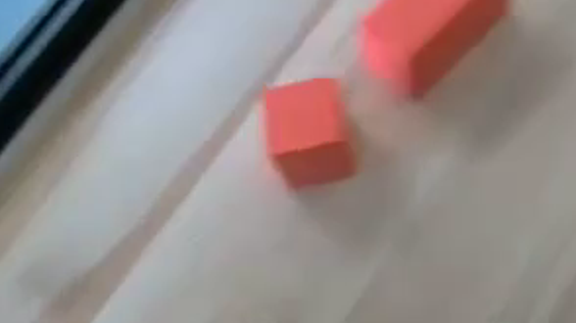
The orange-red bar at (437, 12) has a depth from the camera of 24.7 centimeters.
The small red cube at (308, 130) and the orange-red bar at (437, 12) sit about 7.0 centimeters from each other.
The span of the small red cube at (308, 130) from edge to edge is 3.2 centimeters.
